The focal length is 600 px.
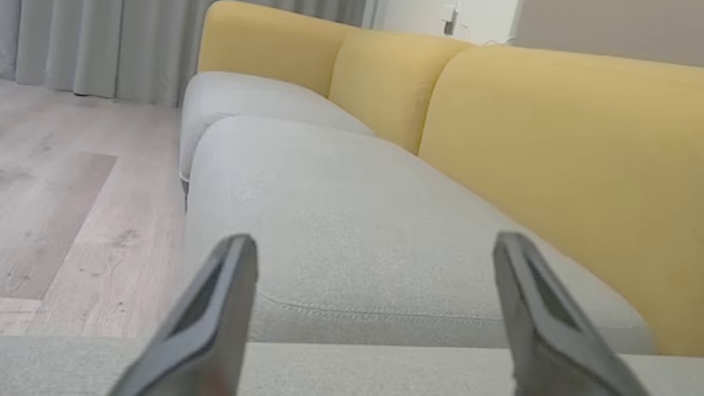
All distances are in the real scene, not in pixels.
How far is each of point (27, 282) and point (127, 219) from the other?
46.2cm

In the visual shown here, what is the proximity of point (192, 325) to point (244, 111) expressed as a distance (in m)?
1.635

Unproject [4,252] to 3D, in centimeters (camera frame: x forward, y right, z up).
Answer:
(132.9, -76.2, -12.1)

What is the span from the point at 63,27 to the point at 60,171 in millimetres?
1710

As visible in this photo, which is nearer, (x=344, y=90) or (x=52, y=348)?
(x=52, y=348)

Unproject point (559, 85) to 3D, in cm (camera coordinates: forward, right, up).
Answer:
(114.0, 39.8, 21.6)

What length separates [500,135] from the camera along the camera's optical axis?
1307 millimetres

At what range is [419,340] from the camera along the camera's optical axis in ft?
2.072

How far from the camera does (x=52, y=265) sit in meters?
1.314

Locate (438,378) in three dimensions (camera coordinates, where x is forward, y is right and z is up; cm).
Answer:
(43.3, 6.3, -13.1)

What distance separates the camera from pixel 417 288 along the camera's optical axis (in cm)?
67.1

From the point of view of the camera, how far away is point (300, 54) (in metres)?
2.781

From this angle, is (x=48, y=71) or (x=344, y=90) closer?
(x=344, y=90)

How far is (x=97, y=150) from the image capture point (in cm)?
229.7

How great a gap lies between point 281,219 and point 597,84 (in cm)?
62.9

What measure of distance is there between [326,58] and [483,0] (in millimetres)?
862

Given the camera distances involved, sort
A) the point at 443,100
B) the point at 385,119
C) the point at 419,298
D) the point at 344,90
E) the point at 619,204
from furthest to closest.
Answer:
the point at 344,90
the point at 385,119
the point at 443,100
the point at 619,204
the point at 419,298

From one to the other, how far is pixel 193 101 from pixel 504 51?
1.098 m

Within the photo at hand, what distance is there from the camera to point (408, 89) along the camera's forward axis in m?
1.842

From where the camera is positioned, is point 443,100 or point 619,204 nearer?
point 619,204

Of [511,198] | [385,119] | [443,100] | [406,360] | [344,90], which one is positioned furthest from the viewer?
[344,90]

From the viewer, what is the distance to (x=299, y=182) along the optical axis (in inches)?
37.35

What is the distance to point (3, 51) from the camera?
3300mm
